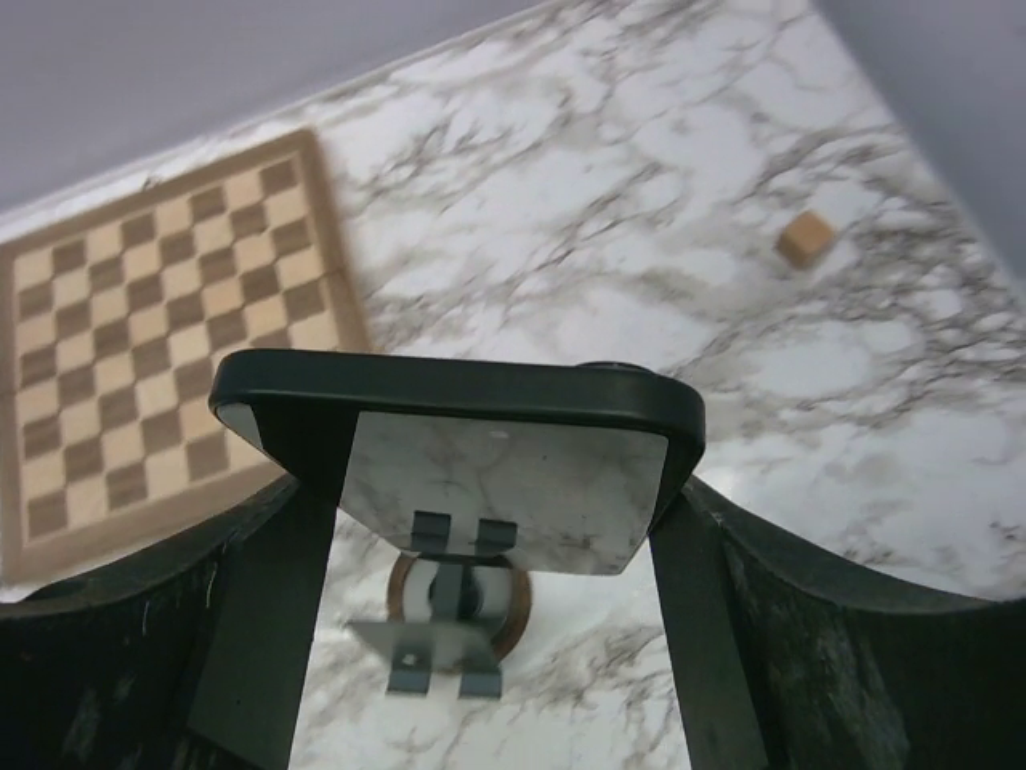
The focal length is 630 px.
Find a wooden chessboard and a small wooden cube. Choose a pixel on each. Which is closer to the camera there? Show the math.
Wooden chessboard: pixel (125, 300), depth ≈ 48.4 cm
Small wooden cube: pixel (807, 239), depth ≈ 41.9 cm
Depths: 41.9 < 48.4
Answer: small wooden cube
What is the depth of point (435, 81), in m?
0.539
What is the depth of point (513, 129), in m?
0.512
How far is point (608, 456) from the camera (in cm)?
9.5
